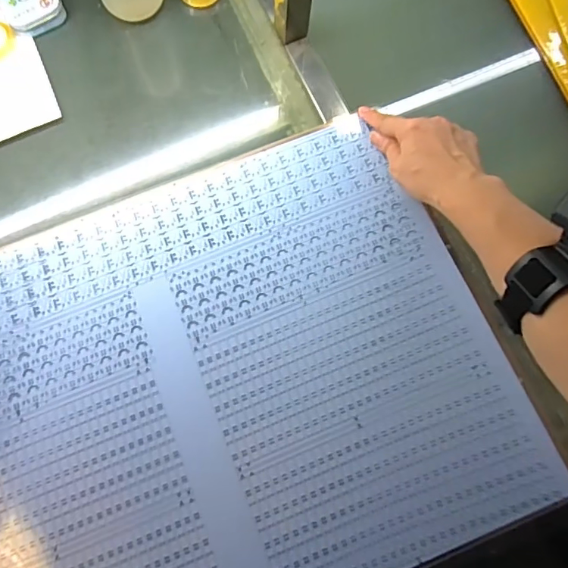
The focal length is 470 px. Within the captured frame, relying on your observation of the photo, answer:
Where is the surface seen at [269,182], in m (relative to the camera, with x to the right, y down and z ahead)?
(-0.016, -0.106, 0.476)

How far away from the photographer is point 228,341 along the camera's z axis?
0.443m

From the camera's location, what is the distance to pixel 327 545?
41.6 centimetres

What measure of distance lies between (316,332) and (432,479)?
6.10 inches

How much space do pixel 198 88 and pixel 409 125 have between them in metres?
0.233

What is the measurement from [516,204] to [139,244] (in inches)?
13.16

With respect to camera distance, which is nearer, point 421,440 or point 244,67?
point 421,440

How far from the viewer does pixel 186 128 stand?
49.4cm

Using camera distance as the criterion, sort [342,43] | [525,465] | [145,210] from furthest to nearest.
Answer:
[342,43], [145,210], [525,465]

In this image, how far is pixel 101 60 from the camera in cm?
50.5

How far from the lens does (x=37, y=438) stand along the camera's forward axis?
42.1 cm

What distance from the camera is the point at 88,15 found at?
512 mm

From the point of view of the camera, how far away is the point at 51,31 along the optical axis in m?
0.500

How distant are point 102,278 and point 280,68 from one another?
30.0 centimetres

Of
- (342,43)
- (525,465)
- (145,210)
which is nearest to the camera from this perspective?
(525,465)

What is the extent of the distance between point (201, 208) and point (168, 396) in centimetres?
18.4

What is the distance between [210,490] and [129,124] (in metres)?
0.375

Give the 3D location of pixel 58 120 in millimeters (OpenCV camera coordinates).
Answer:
(-248, -180, 486)

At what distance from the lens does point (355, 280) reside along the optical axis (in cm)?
46.1

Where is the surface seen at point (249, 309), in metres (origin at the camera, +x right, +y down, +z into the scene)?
(-0.034, 0.023, 0.450)

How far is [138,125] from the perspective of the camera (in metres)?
0.491

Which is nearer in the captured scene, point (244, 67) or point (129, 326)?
point (129, 326)

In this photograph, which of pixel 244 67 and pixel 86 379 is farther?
pixel 244 67
